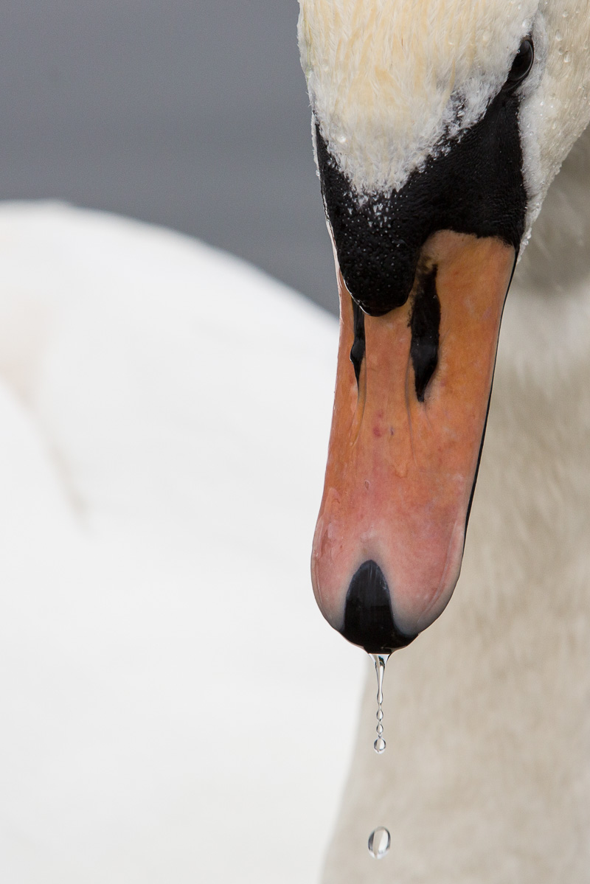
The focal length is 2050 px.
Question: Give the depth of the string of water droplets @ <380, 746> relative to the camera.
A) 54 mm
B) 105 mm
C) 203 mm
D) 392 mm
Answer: D

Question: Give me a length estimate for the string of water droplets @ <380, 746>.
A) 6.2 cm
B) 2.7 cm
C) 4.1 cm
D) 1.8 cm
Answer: C

